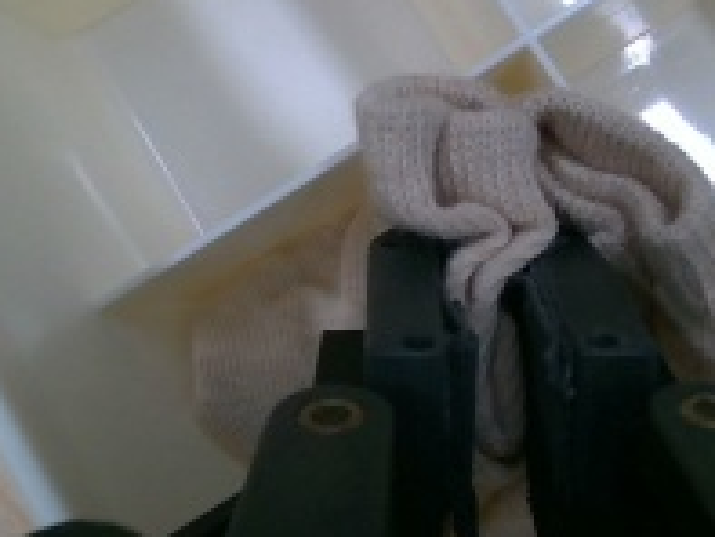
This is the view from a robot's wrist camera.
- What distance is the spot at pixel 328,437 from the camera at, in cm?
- 6 centimeters.
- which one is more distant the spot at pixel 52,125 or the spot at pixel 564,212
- The spot at pixel 52,125.
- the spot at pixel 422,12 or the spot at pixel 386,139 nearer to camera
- The spot at pixel 386,139.
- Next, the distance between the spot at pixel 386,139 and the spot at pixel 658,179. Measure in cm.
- 3 centimeters.
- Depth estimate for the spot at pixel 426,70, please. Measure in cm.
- 14 centimeters.
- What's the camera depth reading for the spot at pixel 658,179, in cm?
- 8 centimeters.
